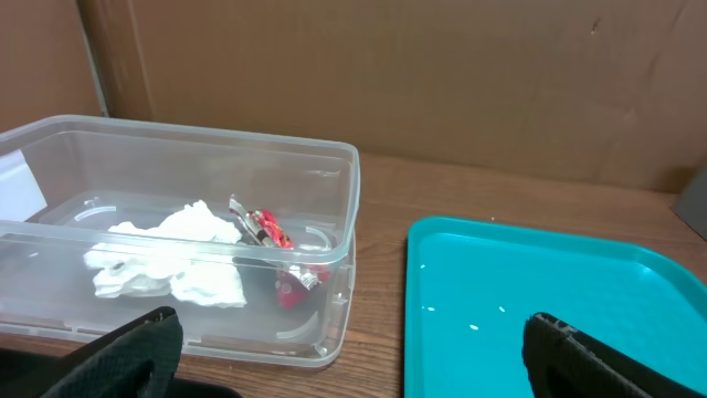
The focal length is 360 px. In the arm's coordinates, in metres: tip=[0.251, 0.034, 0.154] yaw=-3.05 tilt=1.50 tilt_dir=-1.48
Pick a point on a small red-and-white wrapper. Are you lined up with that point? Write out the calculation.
Small red-and-white wrapper: at (266, 228)
Spot straight below the gripper: below the image
Gap right in the image ≈ -0.073 m
Gap up in the image ≈ 0.221 m
Image right, in the arm's axes = (cos(yaw), sin(yaw)) = (cos(-3.05), sin(-3.05)) = (-0.996, -0.091)
Image up, in the arm's axes = (-sin(yaw), cos(yaw)) = (0.091, -0.996)
Move = gap right * image right + gap up * image up = -0.073 * (-0.996, -0.091) + 0.221 * (0.091, -0.996) = (0.093, -0.213) m
New position = tip + move = (0.251, 0.034) + (0.093, -0.213) = (0.344, -0.179) m
Length of the move = sqrt(0.093^2 + (-0.213)^2) = 0.232 m
Lined up (within 0.02 m)? 0.232 >= 0.02, so no
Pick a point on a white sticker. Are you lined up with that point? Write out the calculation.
White sticker: at (17, 182)
Spot straight below the gripper: below the image
Gap right in the image ≈ -0.297 m
Gap up in the image ≈ 0.217 m
Image right, in the arm's axes = (cos(yaw), sin(yaw)) = (cos(-3.05), sin(-3.05)) = (-0.996, -0.091)
Image up, in the arm's axes = (-sin(yaw), cos(yaw)) = (0.091, -0.996)
Move = gap right * image right + gap up * image up = -0.297 * (-0.996, -0.091) + 0.217 * (0.091, -0.996) = (0.316, -0.189) m
New position = tip + move = (0.251, 0.034) + (0.316, -0.189) = (0.567, -0.155) m
Length of the move = sqrt(0.316^2 + (-0.189)^2) = 0.368 m
Lined up (within 0.02 m)? 0.368 >= 0.02, so no
